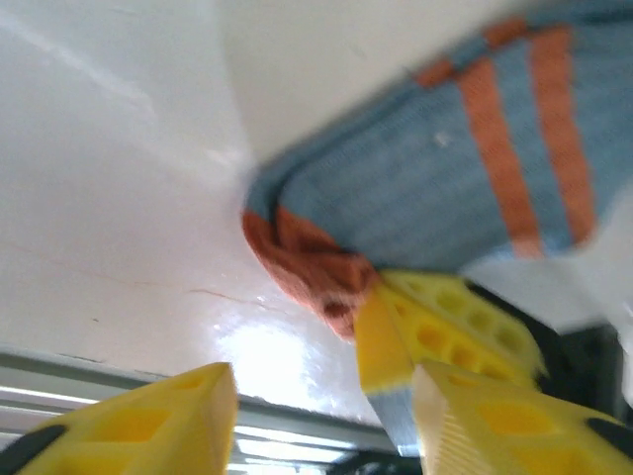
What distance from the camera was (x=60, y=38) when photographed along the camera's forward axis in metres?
0.086

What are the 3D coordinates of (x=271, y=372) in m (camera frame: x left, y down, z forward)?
(0.025, 0.073, 0.209)

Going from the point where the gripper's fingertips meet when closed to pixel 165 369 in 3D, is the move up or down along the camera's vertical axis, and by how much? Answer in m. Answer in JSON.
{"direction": "down", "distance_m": 0.030}

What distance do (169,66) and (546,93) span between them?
104 millimetres

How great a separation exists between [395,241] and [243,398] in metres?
0.143

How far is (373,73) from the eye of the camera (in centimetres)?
10.5

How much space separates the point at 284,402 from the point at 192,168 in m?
0.175

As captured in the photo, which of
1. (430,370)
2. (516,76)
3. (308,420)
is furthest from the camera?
(308,420)

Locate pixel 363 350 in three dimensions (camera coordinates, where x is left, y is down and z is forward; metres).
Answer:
(-0.017, 0.043, 0.146)

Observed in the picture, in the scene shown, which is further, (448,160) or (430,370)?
(448,160)

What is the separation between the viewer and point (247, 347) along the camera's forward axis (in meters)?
0.188

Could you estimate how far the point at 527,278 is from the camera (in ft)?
0.620

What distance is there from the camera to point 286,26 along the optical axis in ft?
0.305

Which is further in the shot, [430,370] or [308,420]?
[308,420]

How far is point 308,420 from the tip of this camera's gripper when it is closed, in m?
0.197

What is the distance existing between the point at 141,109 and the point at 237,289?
0.079 m

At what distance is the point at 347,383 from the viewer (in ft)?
0.773

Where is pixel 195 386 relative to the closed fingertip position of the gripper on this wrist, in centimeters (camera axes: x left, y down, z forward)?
(2.6, -0.5, -1.5)

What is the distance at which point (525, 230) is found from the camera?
14.9 centimetres

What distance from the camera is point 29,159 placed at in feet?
0.340

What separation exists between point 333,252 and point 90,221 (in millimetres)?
79

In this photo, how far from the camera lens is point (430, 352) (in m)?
0.130

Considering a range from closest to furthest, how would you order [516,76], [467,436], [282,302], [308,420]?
[467,436] → [516,76] → [282,302] → [308,420]

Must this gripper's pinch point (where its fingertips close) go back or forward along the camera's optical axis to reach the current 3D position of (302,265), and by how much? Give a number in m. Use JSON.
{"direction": "forward", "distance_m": 0.029}

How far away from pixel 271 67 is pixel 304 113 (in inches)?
0.61

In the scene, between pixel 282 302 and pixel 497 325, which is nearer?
pixel 497 325

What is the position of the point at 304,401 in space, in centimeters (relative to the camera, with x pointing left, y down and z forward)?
(0.8, 10.3, 24.3)
